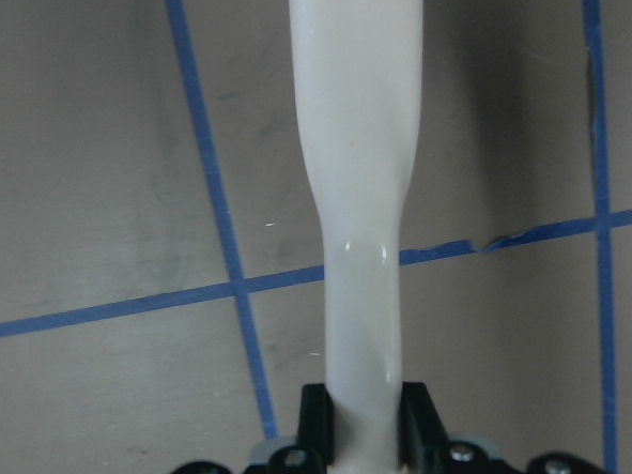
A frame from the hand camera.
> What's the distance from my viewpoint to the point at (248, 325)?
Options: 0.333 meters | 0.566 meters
0.333 meters
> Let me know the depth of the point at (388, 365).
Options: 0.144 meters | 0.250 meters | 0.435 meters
0.144 meters
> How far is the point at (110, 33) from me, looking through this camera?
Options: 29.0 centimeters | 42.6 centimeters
29.0 centimeters
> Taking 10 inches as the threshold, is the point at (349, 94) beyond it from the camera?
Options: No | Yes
No
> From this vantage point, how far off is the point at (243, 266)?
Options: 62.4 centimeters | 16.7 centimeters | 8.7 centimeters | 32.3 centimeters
32.3 centimeters
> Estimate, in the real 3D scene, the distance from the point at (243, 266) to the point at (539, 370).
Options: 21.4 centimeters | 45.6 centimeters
21.4 centimeters
